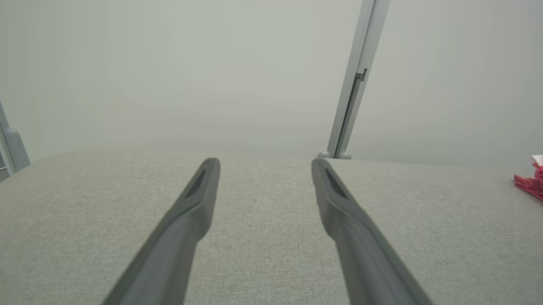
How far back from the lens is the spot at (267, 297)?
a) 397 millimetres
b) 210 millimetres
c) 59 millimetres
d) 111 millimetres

b)

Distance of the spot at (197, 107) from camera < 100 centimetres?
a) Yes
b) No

a)

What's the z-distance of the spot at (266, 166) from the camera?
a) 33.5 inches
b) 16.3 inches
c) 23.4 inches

b)

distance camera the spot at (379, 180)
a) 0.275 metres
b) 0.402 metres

b)

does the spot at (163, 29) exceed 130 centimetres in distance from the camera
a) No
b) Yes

a)

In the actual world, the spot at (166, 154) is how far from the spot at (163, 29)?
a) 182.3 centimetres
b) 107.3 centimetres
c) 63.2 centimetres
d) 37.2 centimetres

d)

